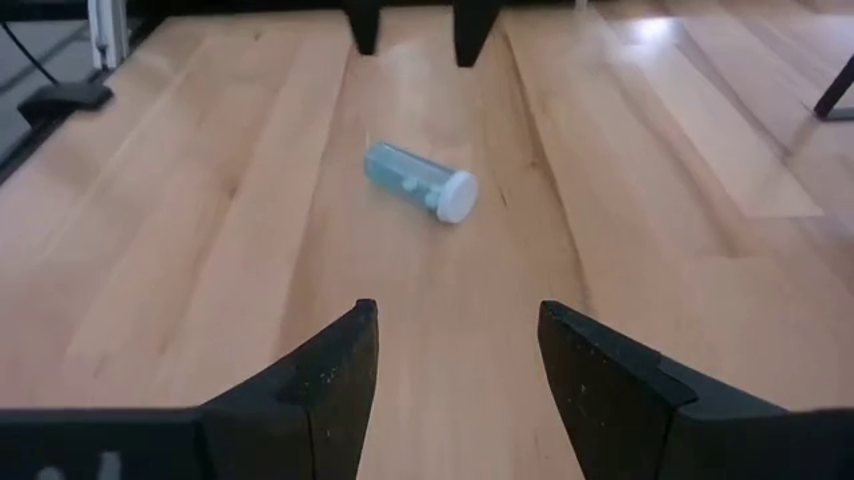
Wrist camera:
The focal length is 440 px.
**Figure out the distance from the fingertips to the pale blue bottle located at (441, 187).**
115 mm

